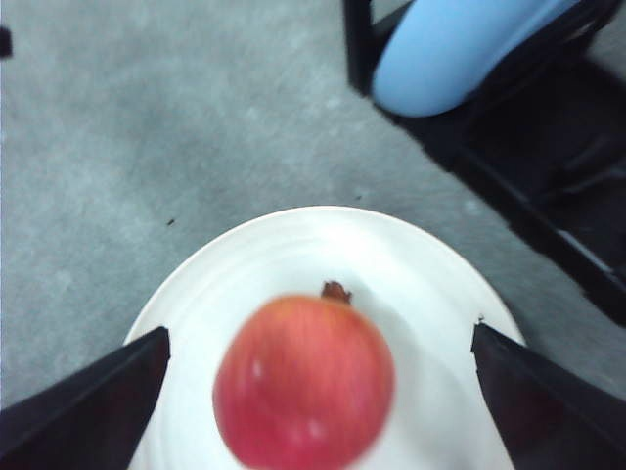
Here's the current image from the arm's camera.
[request] I want to know how far the spot at pixel column 603, row 268 is from the spot at pixel column 382, row 234. I need it in cm.
[reply] The actual distance between the spot at pixel column 603, row 268 and the spot at pixel column 382, row 234 is close to 10.7 cm.
[request] depth from camera for the spot at pixel column 329, row 225
I need it in cm.
[reply] The distance from the camera to the spot at pixel column 329, row 225 is 24.4 cm.
[request] Measure the spot at pixel column 63, row 81 to the spot at pixel column 352, row 127, straight line. I need it in cm.
[reply] distance from the spot at pixel column 63, row 81 to the spot at pixel column 352, row 127 is roughly 23.1 cm
[request] Compute the depth of the spot at pixel column 382, row 234 in camera coordinates. I need it in cm.
[reply] The spot at pixel column 382, row 234 is at a depth of 23.8 cm.
[request] For the spot at pixel column 63, row 81 and the spot at pixel column 23, row 429, how much farther from the camera is the first? I need it in cm.
[reply] The range offset of the spot at pixel column 63, row 81 beyond the spot at pixel column 23, row 429 is 26.9 cm.
